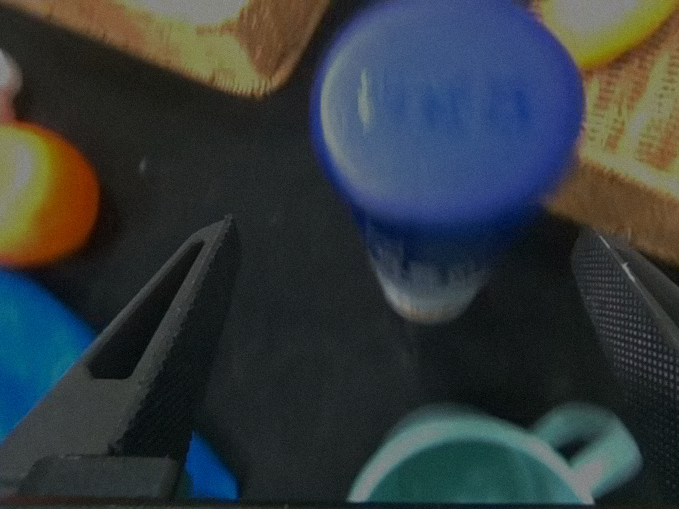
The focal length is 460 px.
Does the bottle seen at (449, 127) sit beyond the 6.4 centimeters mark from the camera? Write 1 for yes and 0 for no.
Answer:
1
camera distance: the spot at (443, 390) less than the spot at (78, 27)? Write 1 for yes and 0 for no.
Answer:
1
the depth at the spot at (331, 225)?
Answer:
about 25.6 centimeters
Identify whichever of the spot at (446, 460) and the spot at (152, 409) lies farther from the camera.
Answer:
the spot at (446, 460)
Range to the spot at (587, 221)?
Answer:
about 23.1 centimeters
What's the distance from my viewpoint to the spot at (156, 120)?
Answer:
about 29.1 centimeters
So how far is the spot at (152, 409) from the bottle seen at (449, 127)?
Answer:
about 7.1 centimeters
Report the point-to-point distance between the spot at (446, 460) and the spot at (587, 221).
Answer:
about 14.1 centimeters
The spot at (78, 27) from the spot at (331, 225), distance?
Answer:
about 21.7 centimeters
